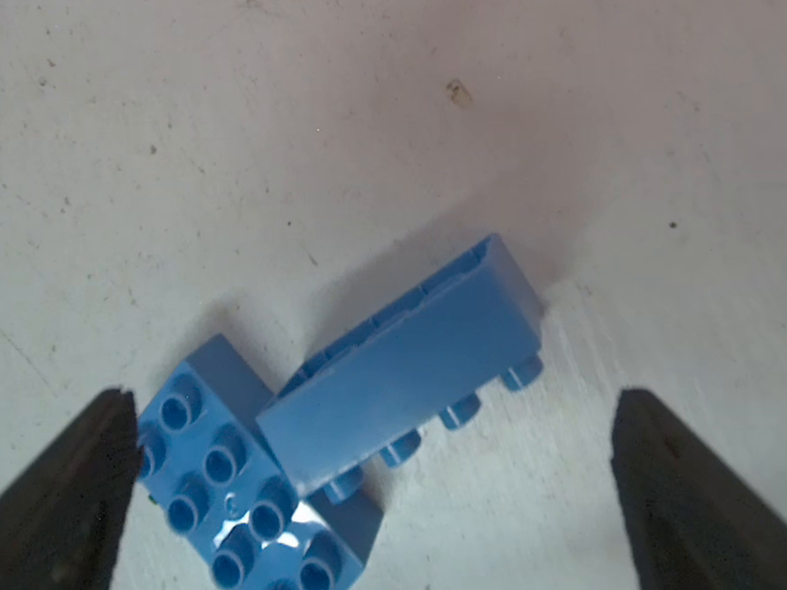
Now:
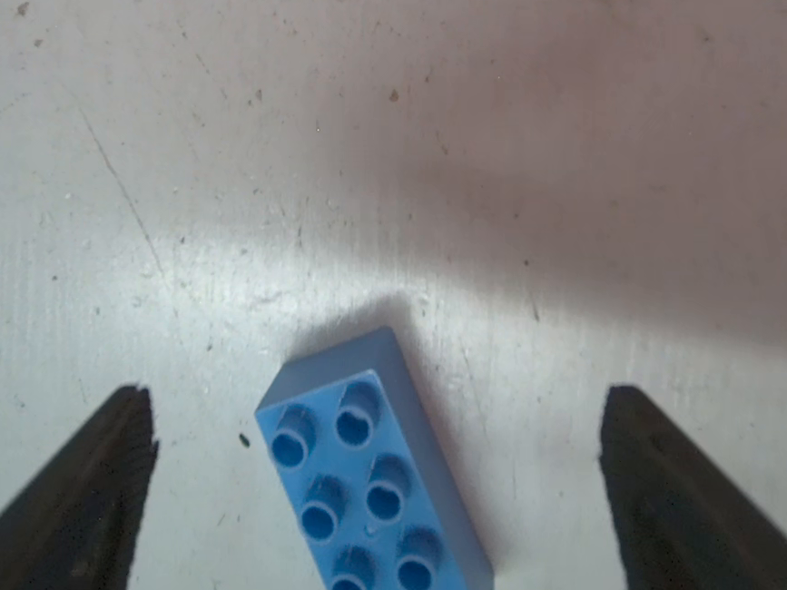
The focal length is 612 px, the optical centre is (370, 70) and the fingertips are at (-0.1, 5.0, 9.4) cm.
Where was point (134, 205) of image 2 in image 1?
[11, 338]
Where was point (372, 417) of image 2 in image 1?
[190, 400]
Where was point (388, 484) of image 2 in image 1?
[217, 448]
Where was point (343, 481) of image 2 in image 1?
[197, 471]
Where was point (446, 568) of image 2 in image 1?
[296, 504]
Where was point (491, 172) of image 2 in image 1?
[238, 167]
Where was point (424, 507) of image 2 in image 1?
[262, 459]
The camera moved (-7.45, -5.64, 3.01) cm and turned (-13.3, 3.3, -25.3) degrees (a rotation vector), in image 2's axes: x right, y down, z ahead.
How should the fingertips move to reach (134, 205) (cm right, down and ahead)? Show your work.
Same point in image 1: (11, 338)
Lens distortion: small
With the camera's turn undone = (11, 338) rotated by (13.3, -3.3, 25.3) degrees = (-71, 12)
Disparity in x = -71 - 134 = -205 px
Pixels from centre = -71 - 370 = -441 px
Depth = (focal length · move right - pixels from centre · move ahead) / disparity = (612 · (-7.45) - (-441) · 3.01) / (-205) = (-4559.4 - (-1327.41)) / (-205) = -3231.99 / (-205) = 15.8 cm
Right of the camera ≈ -6.1 cm
Down from the camera ≈ 3.3 cm
Offset = (right, down, depth) - fingertips = (-6.1, 3.3, 15.8) - (-0.1, 5.0, 9.4) = (-6.0, -1.7, 6.4) cm
Is that point where the fingertips would close? no
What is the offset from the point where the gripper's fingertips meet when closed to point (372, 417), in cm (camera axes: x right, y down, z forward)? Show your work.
Same point in image 1: (190, 400)
Lens distortion: small
With the camera's turn undone = (190, 400) rotated by (13.3, -3.3, 25.3) degrees = (78, 137)
Disparity in x = 78 - 372 = -294 px
Pixels from centre = 78 - 370 = -292 px
Depth = (focal length · move right - pixels from centre · move ahead) / disparity = (612 · (-7.45) - (-292) · 3.01) / (-294) = (-4559.4 - (-878.92)) / (-294) = -3680.48 / (-294) = 12.5 cm
Right of the camera ≈ 0.0 cm
Down from the camera ≈ 6.6 cm
Offset = (right, down, depth) - fingertips = (0.0, 6.6, 12.5) - (-0.1, 5.0, 9.4) = (0.1, 1.6, 3.1) cm
Is that point where the fingertips would close? no
